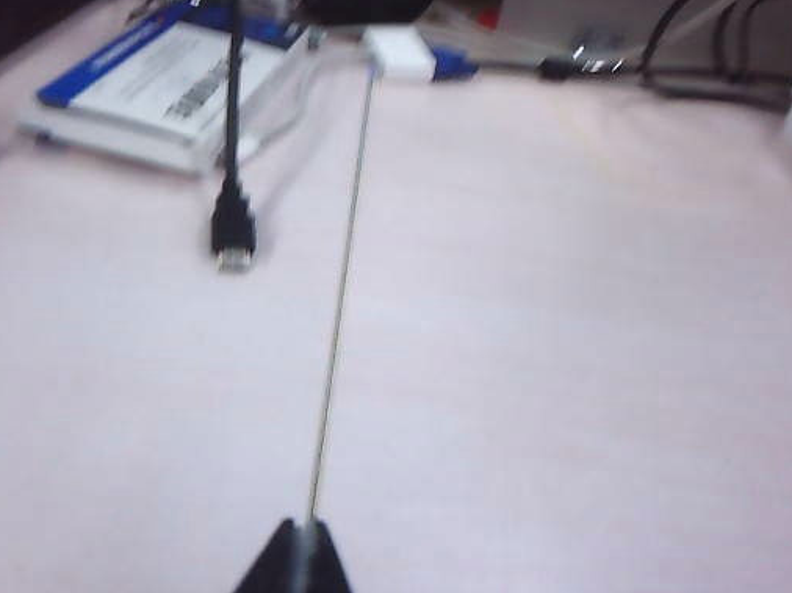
how far is the booklet at (171, 80) away from the gripper tips
A rough figure will do. Answer in a sentence.

Measured from the fingertips, the booklet at (171, 80) is 357 mm away.

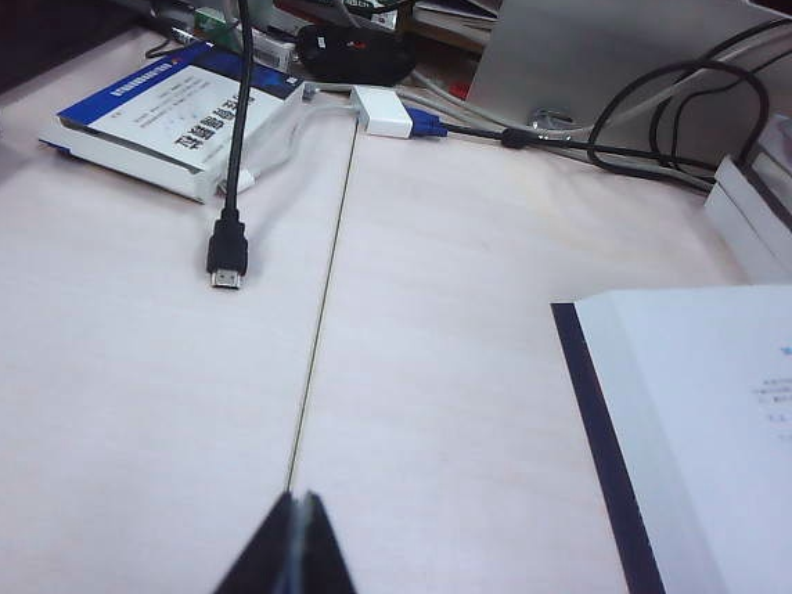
how far is the blue-white booklet at (176, 117) away from the gripper tips
A rough figure will do. Answer in a sentence.

Measured from the fingertips, the blue-white booklet at (176, 117) is 348 mm away.

